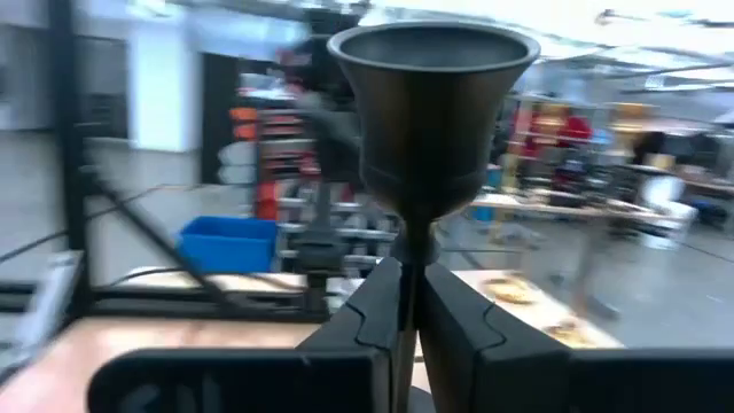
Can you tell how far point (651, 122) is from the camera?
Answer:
It's roughly 4250 millimeters from the lens.
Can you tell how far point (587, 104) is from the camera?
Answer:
It's roughly 4286 millimeters from the lens.
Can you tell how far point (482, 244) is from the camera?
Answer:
It's roughly 3578 millimeters from the lens.
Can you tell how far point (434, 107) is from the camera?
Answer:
It's roughly 66 millimeters from the lens.
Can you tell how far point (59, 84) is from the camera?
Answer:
It's roughly 467 millimeters from the lens.
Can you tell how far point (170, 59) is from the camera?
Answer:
It's roughly 4150 millimeters from the lens.
